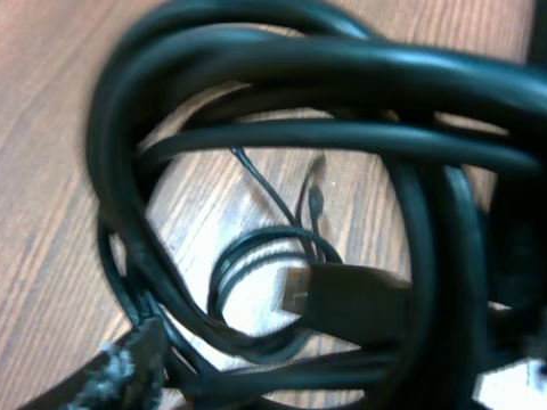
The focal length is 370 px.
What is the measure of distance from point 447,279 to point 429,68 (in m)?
0.040

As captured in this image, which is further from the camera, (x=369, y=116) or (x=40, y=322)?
(x=40, y=322)

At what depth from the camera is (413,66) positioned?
2.40 inches

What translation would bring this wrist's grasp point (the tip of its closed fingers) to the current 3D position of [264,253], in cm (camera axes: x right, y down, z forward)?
(-0.6, 1.0, 23.8)

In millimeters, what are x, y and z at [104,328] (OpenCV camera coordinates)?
(-147, 107, 318)

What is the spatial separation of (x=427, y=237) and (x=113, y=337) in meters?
0.314

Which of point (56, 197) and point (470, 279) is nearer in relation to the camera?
point (470, 279)

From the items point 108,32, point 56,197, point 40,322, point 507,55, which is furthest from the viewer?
point 108,32

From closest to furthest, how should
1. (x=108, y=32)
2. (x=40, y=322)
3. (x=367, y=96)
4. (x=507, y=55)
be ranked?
(x=367, y=96)
(x=40, y=322)
(x=507, y=55)
(x=108, y=32)

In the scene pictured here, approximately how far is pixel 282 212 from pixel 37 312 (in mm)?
239

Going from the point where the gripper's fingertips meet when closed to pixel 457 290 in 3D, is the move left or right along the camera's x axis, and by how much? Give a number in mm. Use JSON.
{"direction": "right", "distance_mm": 38}

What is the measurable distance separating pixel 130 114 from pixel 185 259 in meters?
0.261

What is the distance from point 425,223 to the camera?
73mm

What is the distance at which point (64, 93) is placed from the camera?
1.389 ft

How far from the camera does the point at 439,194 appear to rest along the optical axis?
0.070m

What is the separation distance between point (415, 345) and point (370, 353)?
0.012 metres

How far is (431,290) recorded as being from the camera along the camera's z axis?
0.073 meters

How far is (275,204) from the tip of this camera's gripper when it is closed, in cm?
25.7

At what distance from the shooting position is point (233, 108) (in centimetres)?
7.8

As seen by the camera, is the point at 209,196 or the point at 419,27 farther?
the point at 419,27

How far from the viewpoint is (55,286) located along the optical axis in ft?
1.103

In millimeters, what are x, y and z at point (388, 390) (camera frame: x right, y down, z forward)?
(22, 36, 72)

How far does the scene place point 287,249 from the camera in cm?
33.3

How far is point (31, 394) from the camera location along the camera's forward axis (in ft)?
0.991

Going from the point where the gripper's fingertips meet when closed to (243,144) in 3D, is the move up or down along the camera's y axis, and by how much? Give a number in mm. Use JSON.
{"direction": "up", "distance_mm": 47}

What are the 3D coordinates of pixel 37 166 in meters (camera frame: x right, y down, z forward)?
(-0.251, -0.041, 0.388)

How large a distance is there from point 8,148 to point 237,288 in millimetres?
302
